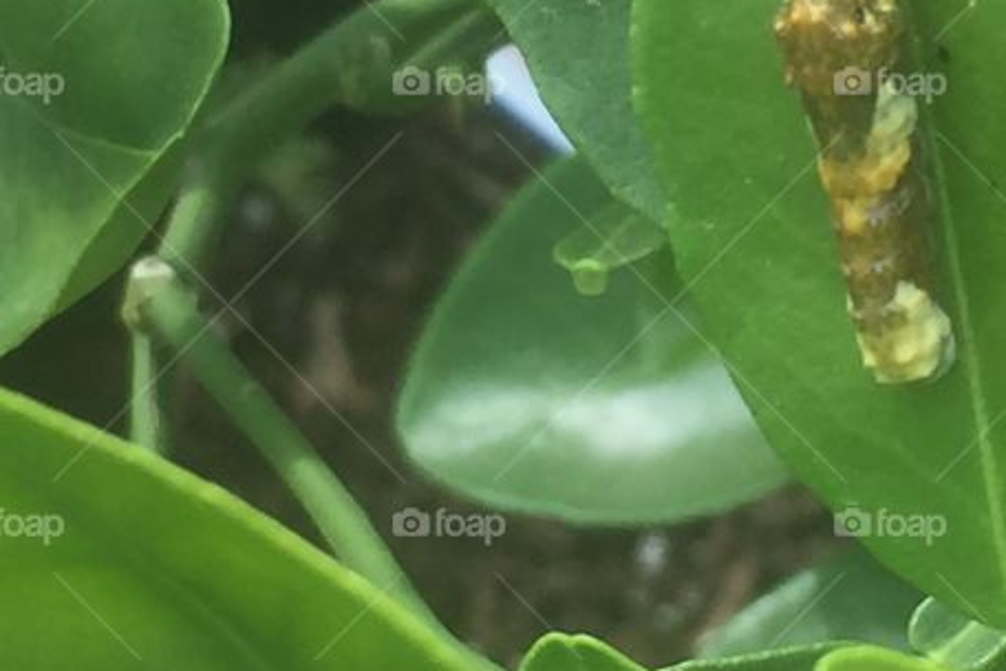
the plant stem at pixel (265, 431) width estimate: 0.4 centimeters.
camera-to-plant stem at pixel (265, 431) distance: 33.1 centimeters.
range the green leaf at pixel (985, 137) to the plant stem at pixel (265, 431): 9.6 centimeters.
